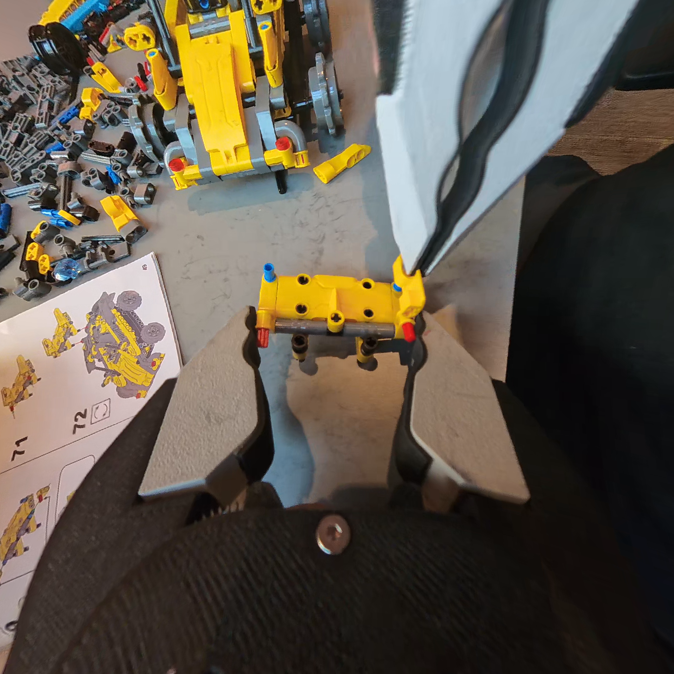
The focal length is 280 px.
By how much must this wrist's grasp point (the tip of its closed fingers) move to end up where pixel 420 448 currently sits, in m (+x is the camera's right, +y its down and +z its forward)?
(0.020, 0.042, -0.084)

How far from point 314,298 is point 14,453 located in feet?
0.612

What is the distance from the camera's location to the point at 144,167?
0.674 feet

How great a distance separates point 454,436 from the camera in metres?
0.071

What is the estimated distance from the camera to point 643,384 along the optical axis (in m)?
0.123

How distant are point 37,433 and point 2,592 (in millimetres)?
71

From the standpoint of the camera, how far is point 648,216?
0.140 m

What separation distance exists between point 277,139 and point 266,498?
0.578 ft

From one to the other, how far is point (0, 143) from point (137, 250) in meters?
0.174

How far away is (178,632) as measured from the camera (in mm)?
40

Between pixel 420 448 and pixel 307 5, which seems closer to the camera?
pixel 420 448

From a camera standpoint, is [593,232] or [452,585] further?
[593,232]

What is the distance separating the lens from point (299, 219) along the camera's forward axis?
0.589 ft

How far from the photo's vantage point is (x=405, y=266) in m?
0.125

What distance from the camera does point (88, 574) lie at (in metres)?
0.048

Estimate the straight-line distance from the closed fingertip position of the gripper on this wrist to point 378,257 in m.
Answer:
0.042

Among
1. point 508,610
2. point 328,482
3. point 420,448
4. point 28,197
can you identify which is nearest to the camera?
point 508,610

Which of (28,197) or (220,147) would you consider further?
(28,197)

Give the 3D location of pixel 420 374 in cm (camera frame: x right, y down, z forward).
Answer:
(2.7, 1.2, 9.2)

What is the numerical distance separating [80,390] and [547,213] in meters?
0.363

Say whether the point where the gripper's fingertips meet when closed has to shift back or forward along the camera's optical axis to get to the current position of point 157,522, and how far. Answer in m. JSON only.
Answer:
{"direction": "back", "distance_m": 0.097}

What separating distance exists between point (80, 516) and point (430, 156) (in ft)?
0.421

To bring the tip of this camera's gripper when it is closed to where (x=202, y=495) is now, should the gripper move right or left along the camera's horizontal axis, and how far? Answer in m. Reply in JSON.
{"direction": "left", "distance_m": 0.029}

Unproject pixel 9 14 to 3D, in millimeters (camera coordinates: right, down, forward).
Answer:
(-340, -335, 294)

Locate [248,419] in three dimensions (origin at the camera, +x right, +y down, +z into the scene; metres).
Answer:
(-0.024, 0.022, 0.076)

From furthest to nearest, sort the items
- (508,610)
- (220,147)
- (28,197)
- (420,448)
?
(28,197), (220,147), (420,448), (508,610)

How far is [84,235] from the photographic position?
0.656 feet
